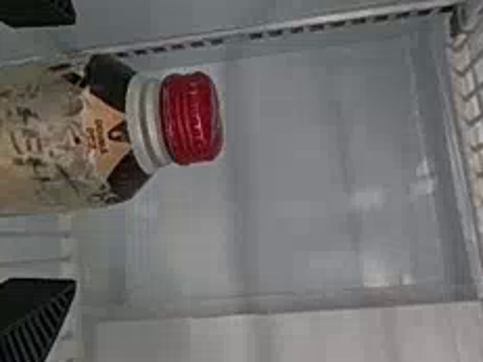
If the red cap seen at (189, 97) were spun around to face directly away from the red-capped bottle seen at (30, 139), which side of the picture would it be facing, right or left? Right
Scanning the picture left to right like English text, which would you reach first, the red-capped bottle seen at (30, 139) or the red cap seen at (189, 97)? The red-capped bottle
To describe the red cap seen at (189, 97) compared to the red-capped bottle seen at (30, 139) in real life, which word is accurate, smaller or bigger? Smaller
